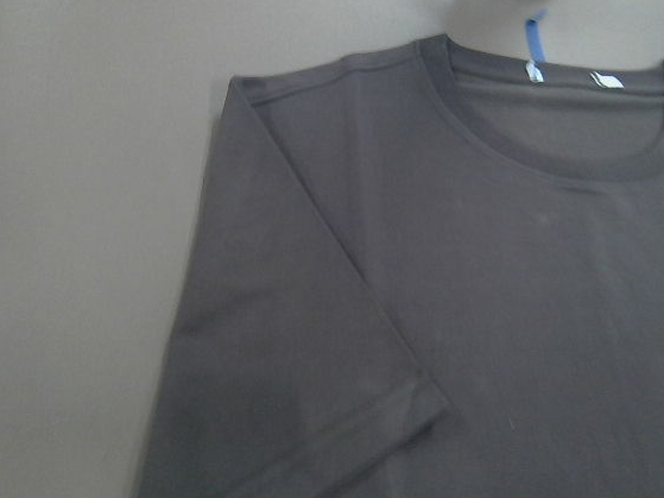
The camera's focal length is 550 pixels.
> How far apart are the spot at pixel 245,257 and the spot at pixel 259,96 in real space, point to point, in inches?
Approximately 4.2 in.
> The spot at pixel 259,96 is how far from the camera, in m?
Approximately 0.331 m.
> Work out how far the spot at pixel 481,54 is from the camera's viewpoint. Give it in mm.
Approximately 374 mm.
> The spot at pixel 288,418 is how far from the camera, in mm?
Approximately 250 mm.
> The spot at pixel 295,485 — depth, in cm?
Approximately 23.8 cm.
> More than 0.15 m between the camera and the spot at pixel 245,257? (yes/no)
Yes.
